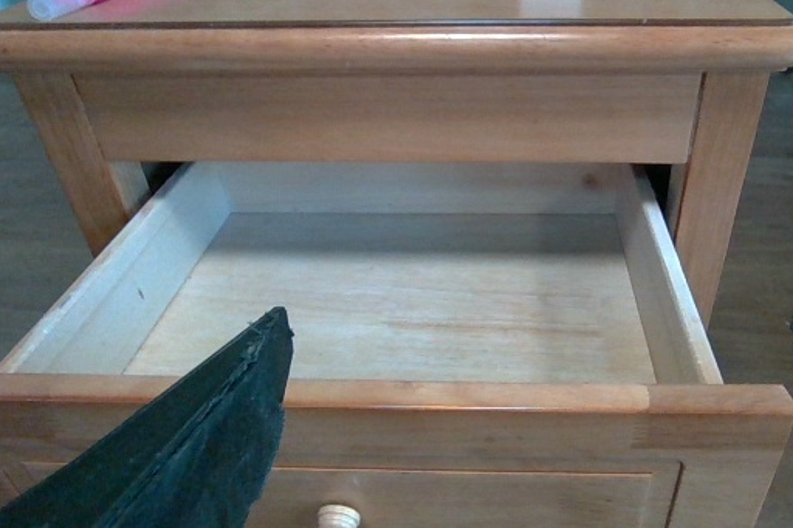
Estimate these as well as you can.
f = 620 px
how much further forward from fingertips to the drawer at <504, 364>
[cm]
about 20.2 centimeters
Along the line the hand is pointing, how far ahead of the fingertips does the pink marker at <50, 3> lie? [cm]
about 29.0 centimeters
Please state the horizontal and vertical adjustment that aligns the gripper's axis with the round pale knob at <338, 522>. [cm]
7.0 centimeters left, 18.5 centimeters down
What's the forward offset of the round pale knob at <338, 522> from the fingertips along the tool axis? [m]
about 0.078 meters
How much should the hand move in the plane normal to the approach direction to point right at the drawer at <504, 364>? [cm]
0.4 centimeters right, 22.1 centimeters down
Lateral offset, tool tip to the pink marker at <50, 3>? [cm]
26.5 centimeters left
